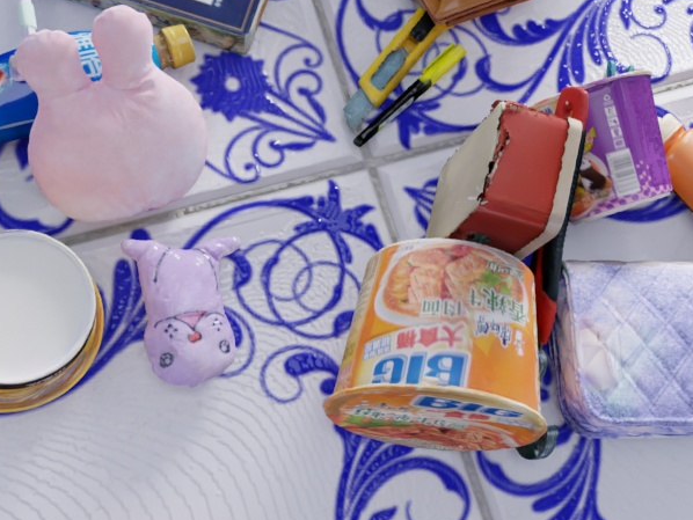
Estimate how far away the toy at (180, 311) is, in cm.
74.6
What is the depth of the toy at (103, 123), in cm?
72.8
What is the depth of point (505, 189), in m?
0.721
